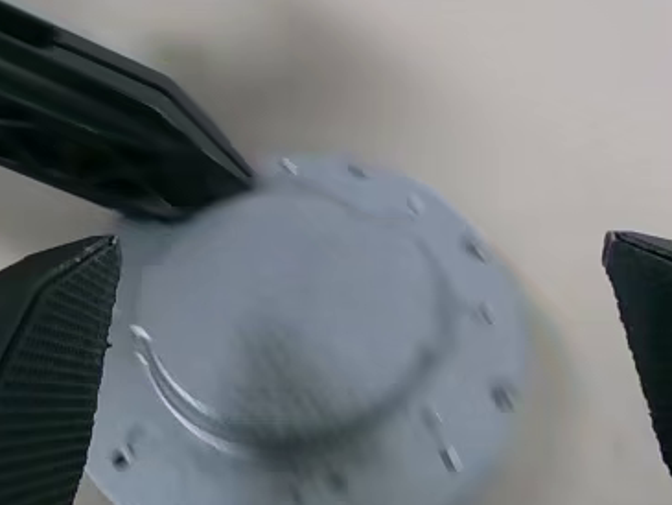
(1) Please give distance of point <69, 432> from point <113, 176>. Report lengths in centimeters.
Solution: 7.4
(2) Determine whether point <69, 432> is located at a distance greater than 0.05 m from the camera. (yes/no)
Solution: yes
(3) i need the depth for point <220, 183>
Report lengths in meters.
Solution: 0.155
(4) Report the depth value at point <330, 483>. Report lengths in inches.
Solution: 5.1
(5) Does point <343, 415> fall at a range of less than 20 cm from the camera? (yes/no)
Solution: yes
